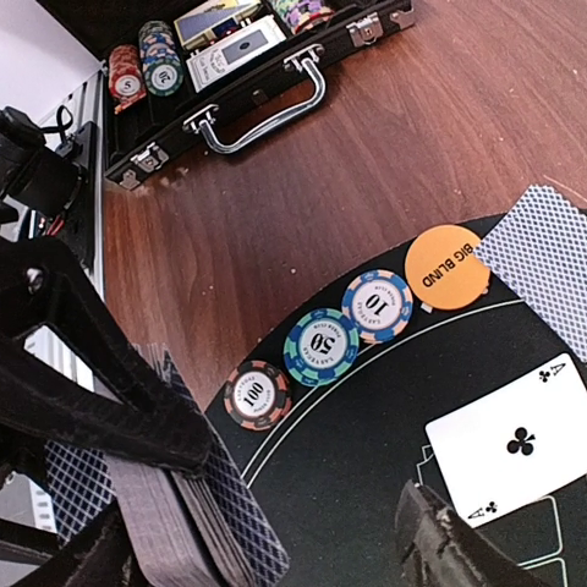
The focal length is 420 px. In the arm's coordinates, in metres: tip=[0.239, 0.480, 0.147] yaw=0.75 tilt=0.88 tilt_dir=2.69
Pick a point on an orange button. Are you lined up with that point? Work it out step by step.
Orange button: at (446, 275)
Going straight down, the gripper lands at: (275, 512)
Error right in the picture ~ 0.050 m
Error up in the picture ~ 0.102 m
Picture right, in the arm's axes = (cos(yaw), sin(yaw)) = (cos(0.75), sin(0.75)) = (0.732, 0.682)
Picture up, in the arm's axes = (-sin(yaw), cos(yaw)) = (-0.682, 0.732)
Move = error right * picture right + error up * picture up = 0.050 * (0.732, 0.682) + 0.102 * (-0.682, 0.732) = (-0.033, 0.109) m
Goal = tip + move = (0.239, 0.480) + (-0.033, 0.109) = (0.206, 0.589) m
Length of the move = sqrt((-0.033)**2 + 0.109**2) = 0.114 m
Lined up (within 0.02 m)? 0.114 >= 0.02, so no
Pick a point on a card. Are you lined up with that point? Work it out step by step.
Card: at (516, 445)
Going straight down, the gripper lands at: (275, 512)
Error right in the picture ~ 0.075 m
Error up in the picture ~ 0.008 m
Picture right, in the arm's axes = (cos(yaw), sin(yaw)) = (cos(0.75), sin(0.75)) = (0.732, 0.682)
Picture up, in the arm's axes = (-sin(yaw), cos(yaw)) = (-0.682, 0.732)
Move = error right * picture right + error up * picture up = 0.075 * (0.732, 0.682) + 0.008 * (-0.682, 0.732) = (0.049, 0.057) m
Goal = tip + move = (0.239, 0.480) + (0.049, 0.057) = (0.288, 0.537) m
Length of the move = sqrt(0.049**2 + 0.057**2) = 0.075 m
Lined up (within 0.02 m)? 0.075 >= 0.02, so no
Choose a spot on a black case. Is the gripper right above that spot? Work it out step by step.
Black case: at (147, 135)
Going straight down, the gripper lands at: (275, 512)
Error right in the picture ~ -0.150 m
Error up in the picture ~ 0.257 m
Picture right, in the arm's axes = (cos(yaw), sin(yaw)) = (cos(0.75), sin(0.75)) = (0.732, 0.682)
Picture up, in the arm's axes = (-sin(yaw), cos(yaw)) = (-0.682, 0.732)
Move = error right * picture right + error up * picture up = -0.150 * (0.732, 0.682) + 0.257 * (-0.682, 0.732) = (-0.285, 0.086) m
Goal = tip + move = (0.239, 0.480) + (-0.285, 0.086) = (-0.046, 0.566) m
Length of the move = sqrt((-0.285)**2 + 0.086**2) = 0.298 m
Lined up (within 0.02 m)? 0.298 >= 0.02, so no
